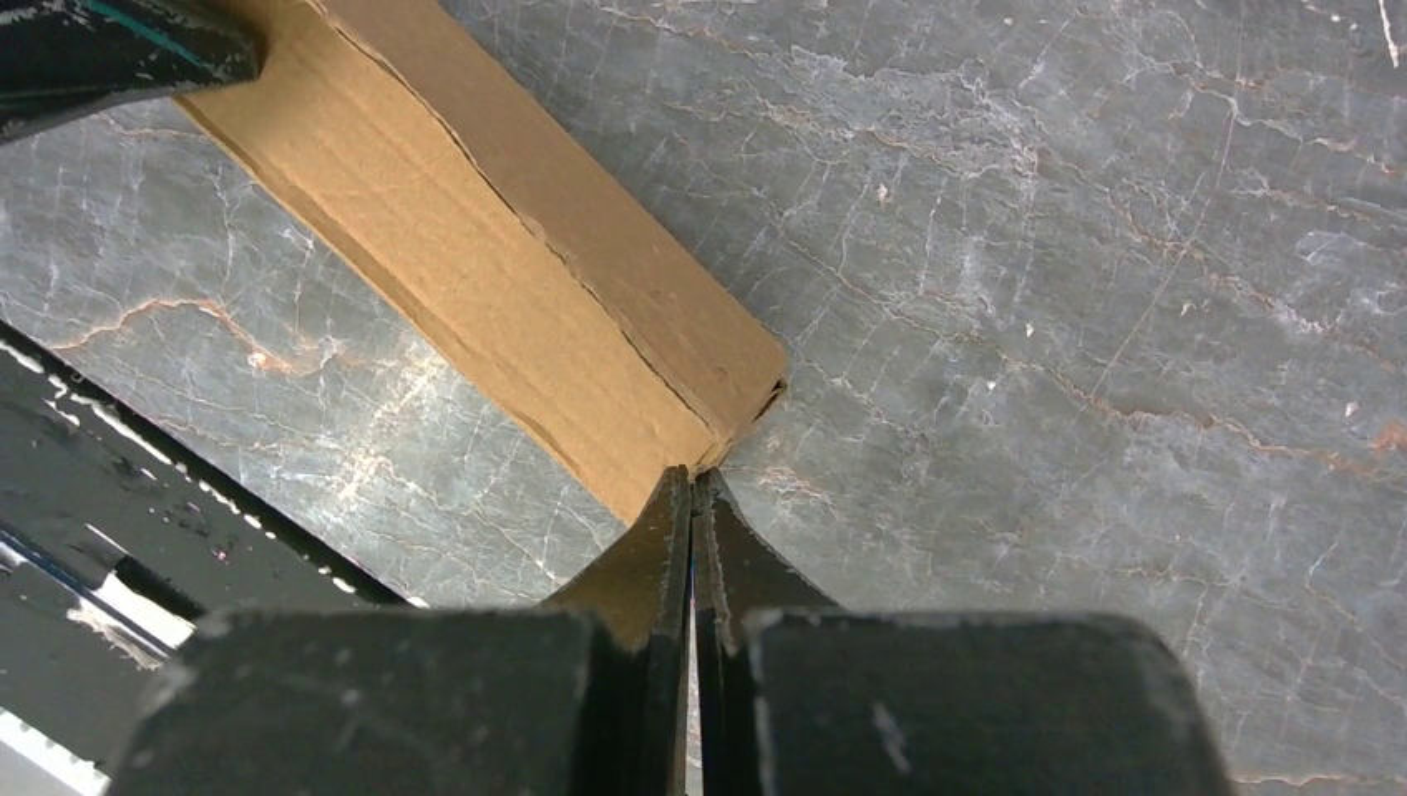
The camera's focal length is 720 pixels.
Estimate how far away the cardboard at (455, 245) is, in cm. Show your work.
Real span ≈ 5.9 cm
Endpoints: (396, 308), (565, 131)
Span in pixels = √((565 - 396)² + (308 - 131)²) = 245 px
Depth = focal length × real span / span in pixels = 720 × 5.9 / 245 = 17.3 cm
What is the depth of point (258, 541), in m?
0.27
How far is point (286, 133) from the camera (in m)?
0.17
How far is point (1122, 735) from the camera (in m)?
0.03
